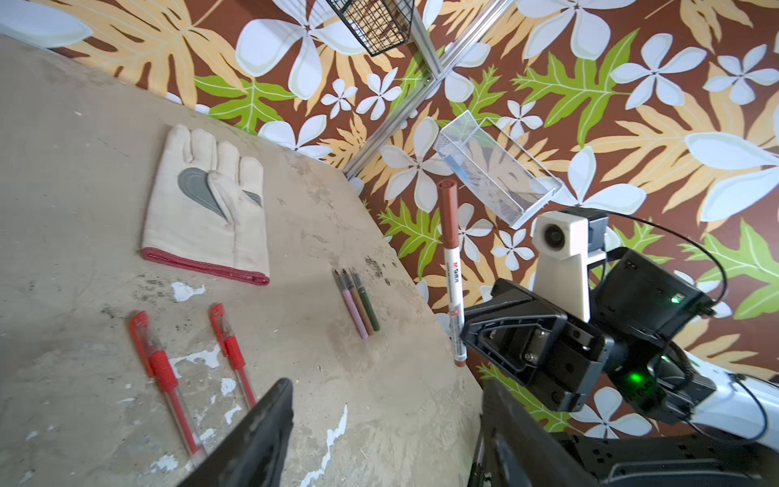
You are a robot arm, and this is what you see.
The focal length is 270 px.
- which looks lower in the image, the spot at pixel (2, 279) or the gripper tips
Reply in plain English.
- In the image, the gripper tips appear lower than the spot at pixel (2, 279).
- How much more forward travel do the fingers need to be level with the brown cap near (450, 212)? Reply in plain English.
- Along where the gripper points, the separation between its tips and the brown cap near (450, 212) is 101 millimetres.
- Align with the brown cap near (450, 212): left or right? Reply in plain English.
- Measured against the claw, the brown cap near (450, 212) lies right.
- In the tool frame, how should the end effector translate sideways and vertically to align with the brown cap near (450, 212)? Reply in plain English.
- The sideways and vertical offset from the gripper's axis to the brown cap near (450, 212) is 42 millimetres right and 25 millimetres up.
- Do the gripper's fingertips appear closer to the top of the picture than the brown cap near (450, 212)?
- No.
